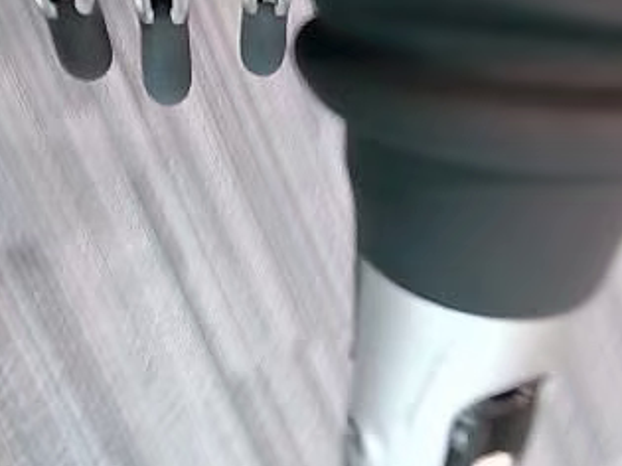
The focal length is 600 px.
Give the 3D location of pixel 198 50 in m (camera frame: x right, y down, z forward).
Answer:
(-0.106, -0.172, 0.546)

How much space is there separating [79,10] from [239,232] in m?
0.435

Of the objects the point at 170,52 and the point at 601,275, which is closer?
the point at 601,275

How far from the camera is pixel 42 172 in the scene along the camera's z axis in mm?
495

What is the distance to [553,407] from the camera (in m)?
0.772

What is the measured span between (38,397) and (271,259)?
9.48 inches

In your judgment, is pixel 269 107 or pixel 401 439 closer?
pixel 401 439

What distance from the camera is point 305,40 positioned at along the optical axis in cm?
6.1

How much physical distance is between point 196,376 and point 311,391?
0.123 m

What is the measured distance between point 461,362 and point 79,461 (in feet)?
1.730

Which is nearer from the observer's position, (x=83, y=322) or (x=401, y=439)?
(x=401, y=439)

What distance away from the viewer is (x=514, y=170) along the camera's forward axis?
5.1cm

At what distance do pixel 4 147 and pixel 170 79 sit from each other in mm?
367

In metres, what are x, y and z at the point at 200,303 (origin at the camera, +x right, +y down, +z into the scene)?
(-0.105, 0.065, 0.561)

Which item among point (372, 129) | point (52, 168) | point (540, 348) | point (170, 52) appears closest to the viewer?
point (372, 129)

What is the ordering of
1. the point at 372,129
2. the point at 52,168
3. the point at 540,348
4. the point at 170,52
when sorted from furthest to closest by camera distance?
the point at 52,168, the point at 170,52, the point at 540,348, the point at 372,129

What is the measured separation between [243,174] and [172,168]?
6.9 cm

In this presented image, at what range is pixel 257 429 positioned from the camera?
0.596 m

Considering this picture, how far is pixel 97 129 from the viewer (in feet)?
1.678

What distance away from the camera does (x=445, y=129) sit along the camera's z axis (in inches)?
2.06

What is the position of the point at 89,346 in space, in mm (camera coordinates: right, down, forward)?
(-197, 100, 523)

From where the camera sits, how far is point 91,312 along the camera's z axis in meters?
0.521

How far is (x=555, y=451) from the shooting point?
778 mm
